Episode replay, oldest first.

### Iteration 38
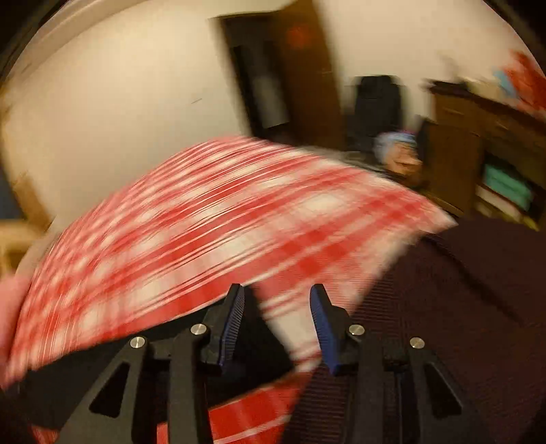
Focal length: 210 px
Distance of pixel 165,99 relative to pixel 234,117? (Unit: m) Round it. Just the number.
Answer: 0.8
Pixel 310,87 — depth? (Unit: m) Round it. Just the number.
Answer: 2.1
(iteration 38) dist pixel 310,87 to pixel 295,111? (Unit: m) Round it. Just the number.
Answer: 0.5
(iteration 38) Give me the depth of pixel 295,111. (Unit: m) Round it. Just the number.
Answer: 2.5

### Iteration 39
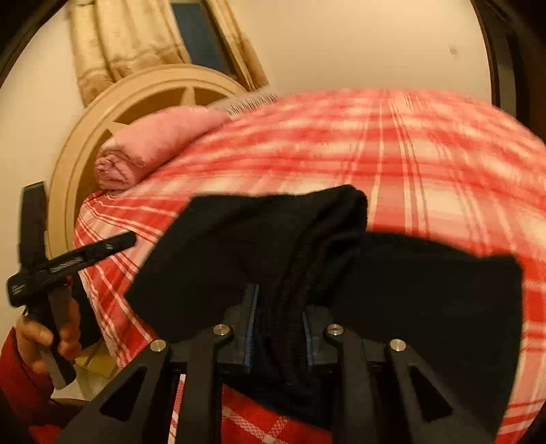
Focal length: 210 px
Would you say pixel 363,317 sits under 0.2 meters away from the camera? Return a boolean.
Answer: True
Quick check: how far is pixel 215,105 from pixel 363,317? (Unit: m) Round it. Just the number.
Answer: 1.3
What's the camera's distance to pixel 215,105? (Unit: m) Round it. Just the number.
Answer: 1.1
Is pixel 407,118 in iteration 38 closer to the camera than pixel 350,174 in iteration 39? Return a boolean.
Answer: False

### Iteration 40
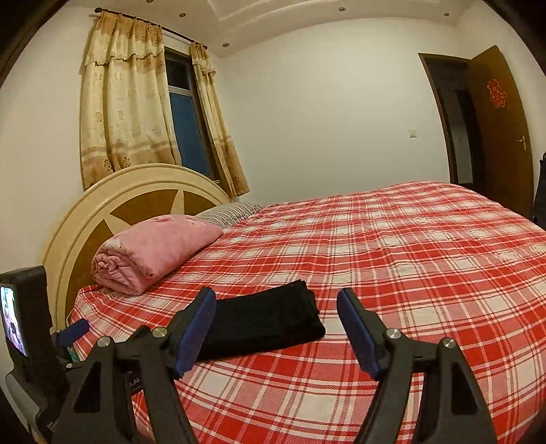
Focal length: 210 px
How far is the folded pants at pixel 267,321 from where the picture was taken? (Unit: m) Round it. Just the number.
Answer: 0.4
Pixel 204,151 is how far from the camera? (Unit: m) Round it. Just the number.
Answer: 1.9
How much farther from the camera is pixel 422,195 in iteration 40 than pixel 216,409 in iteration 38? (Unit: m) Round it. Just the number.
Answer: 0.8
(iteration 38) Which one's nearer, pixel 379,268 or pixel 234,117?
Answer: pixel 379,268
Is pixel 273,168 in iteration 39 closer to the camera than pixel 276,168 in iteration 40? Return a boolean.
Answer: True
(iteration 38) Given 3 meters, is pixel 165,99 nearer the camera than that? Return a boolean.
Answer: True
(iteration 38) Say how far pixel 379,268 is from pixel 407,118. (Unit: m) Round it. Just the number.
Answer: 1.9
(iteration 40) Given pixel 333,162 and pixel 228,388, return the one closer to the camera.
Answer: pixel 228,388
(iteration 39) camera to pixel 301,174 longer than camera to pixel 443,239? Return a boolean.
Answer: True
